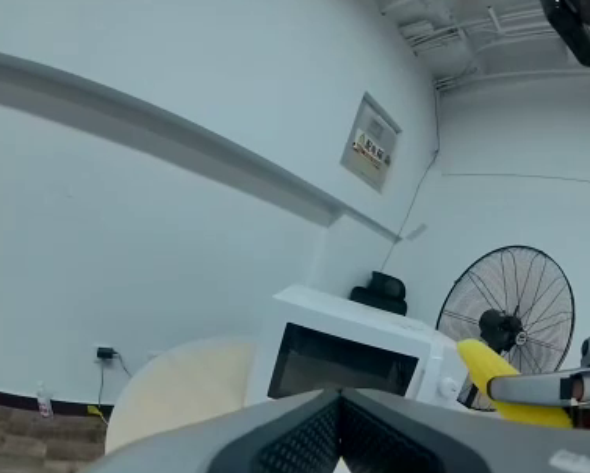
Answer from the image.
What depth does the camera see the point at [526, 213] at? Tell me briefly. -> Looks like 114.1 centimetres.
What distance separates the point at [141, 249] from the camera? Tell me briefly. -> Estimated at 101.0 centimetres.
I want to know how far the point at [141, 249] is from the point at [345, 194]. Tell me briefly. -> Approximately 111.4 centimetres.
what depth is the point at [545, 245] at
Tell me briefly. -> I'd say 99.2 centimetres.
what's the real distance the point at [260, 395] to the point at [326, 243]
Tell me briefly. -> About 117.1 centimetres, straight-line.
What is the true 3D distance from the point at [545, 245] to the point at [526, 168]? Tell me briefly. -> roughly 59.6 centimetres
The point at [326, 243] and the point at [260, 395]: which of them is farther from the lens? Tell me briefly. -> It's the point at [326, 243].
